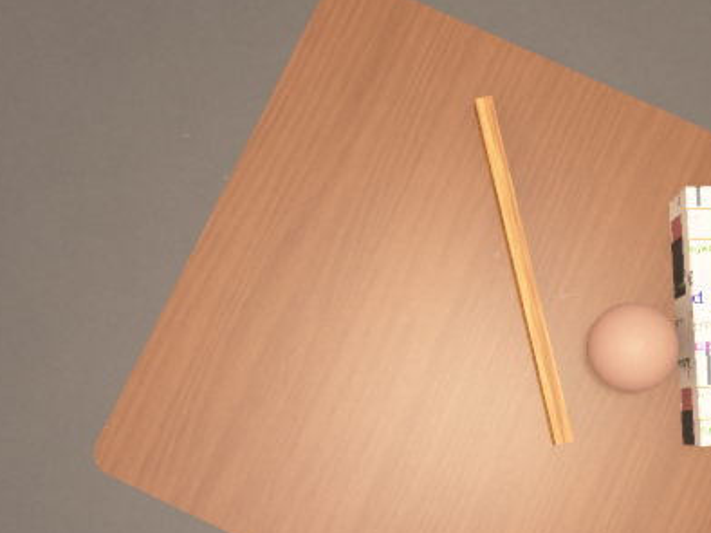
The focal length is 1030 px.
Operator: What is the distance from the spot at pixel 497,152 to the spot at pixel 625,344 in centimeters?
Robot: 11.4
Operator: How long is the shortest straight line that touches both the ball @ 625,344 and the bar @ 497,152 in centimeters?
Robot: 1.6
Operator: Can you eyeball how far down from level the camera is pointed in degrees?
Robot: 80
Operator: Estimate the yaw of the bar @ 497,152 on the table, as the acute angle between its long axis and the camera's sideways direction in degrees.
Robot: 78
